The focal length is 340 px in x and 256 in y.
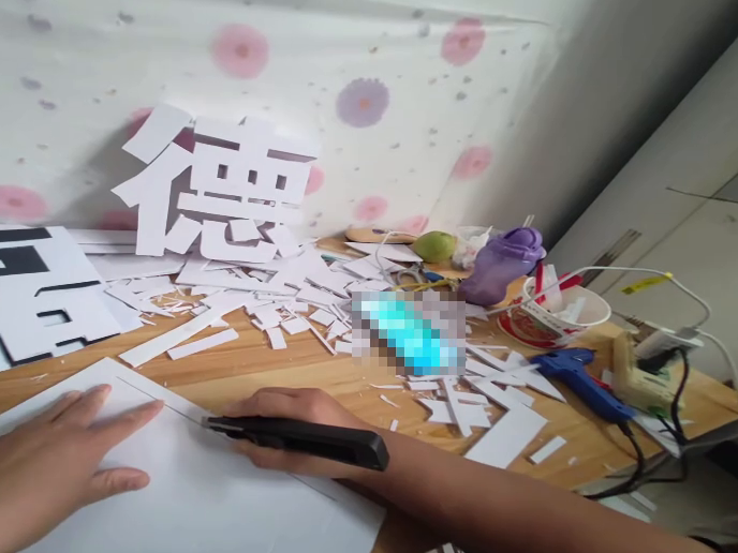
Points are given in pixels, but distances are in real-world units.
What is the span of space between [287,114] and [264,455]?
0.581 meters

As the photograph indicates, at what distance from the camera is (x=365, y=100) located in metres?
0.549

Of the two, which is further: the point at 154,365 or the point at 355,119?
the point at 355,119

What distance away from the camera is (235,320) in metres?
0.416

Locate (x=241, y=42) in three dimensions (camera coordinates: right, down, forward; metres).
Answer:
(-0.167, -0.411, 0.405)

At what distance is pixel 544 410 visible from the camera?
1.372 feet

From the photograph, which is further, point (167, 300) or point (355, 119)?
point (355, 119)

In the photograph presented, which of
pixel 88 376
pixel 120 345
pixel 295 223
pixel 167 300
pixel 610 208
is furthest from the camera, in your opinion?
pixel 610 208

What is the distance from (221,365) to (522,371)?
362 millimetres

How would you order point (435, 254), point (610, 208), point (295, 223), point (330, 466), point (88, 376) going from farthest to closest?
point (610, 208)
point (435, 254)
point (295, 223)
point (88, 376)
point (330, 466)

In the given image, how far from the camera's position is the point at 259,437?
9.40 inches

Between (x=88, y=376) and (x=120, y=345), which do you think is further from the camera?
(x=120, y=345)

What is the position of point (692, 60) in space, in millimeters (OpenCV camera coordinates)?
(614, -564, 763)

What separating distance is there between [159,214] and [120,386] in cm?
29.5

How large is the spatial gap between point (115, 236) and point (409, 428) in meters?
0.535

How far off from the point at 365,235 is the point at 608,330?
466 mm

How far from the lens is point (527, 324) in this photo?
50.7 cm

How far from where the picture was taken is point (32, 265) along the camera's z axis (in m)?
0.362

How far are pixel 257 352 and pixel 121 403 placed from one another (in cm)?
14.6

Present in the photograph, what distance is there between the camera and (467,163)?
2.480 ft

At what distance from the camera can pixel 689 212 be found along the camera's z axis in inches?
29.43

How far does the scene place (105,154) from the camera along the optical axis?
1.394 feet

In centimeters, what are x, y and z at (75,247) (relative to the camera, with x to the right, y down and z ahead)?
(-42.7, -5.7, 41.7)
